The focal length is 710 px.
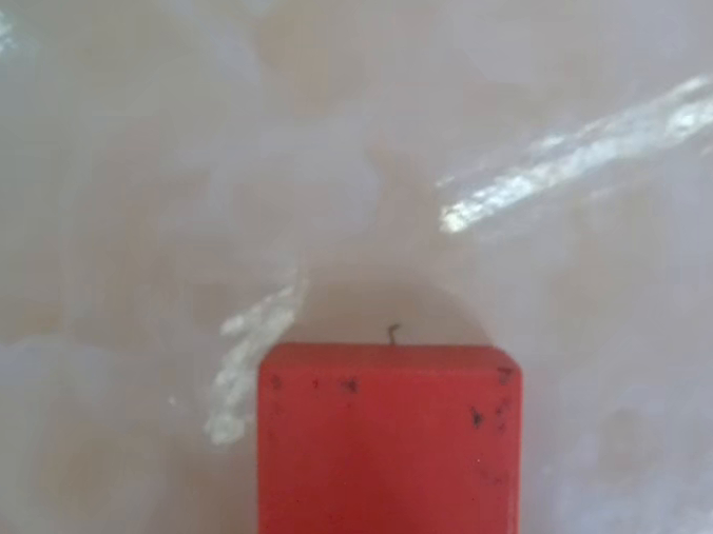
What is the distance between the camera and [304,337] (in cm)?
9.2

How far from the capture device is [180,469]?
0.094 meters

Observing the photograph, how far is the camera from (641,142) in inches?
3.48

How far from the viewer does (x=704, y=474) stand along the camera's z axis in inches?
3.59

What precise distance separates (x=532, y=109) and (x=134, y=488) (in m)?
0.070

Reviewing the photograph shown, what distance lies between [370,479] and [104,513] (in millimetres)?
42

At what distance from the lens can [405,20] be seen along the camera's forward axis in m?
0.089

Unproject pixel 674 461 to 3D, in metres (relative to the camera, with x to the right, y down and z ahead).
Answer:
(0.042, 0.024, 0.091)

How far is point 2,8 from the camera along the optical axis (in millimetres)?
91

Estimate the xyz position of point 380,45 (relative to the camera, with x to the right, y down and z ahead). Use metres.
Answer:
(0.003, -0.026, 0.089)

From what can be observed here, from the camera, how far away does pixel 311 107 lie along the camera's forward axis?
0.090 m

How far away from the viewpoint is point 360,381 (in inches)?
2.97

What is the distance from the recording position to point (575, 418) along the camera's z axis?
9.1cm

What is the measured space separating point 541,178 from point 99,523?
7.2 centimetres

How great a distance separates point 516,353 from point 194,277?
0.140ft

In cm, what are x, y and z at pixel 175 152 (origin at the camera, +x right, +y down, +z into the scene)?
(-2.3, -1.3, 9.1)

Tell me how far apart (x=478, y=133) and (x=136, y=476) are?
6.2cm
